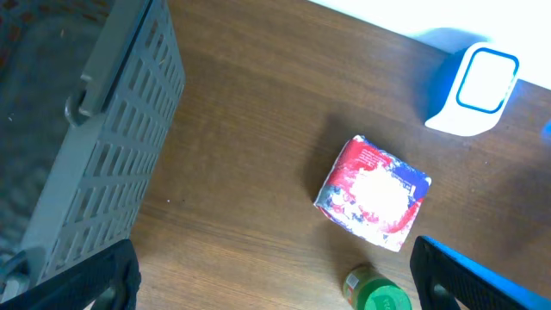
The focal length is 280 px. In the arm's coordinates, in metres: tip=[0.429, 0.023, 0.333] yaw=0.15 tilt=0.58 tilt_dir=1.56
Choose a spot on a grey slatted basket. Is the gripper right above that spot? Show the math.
Grey slatted basket: at (121, 103)
Going straight down, the gripper lands at: (253, 202)
Gap right in the picture ≈ -0.105 m
Gap up in the picture ≈ 0.084 m
Picture right, in the arm's axes = (cos(yaw), sin(yaw)) = (cos(0.15), sin(0.15)) = (0.989, 0.149)
Picture up, in the arm's axes = (-sin(yaw), cos(yaw)) = (-0.149, 0.989)
Move = gap right × picture right + gap up × picture up = -0.105 × (0.989, 0.149) + 0.084 × (-0.149, 0.989) = (-0.116, 0.067) m
Target = tip + move = (0.429, 0.023) + (-0.116, 0.067) = (0.313, 0.090) m
Length of the move = √((-0.116)² + 0.067²) = 0.134 m
Lined up (within 0.02 m)? 0.134 ≥ 0.02, so no
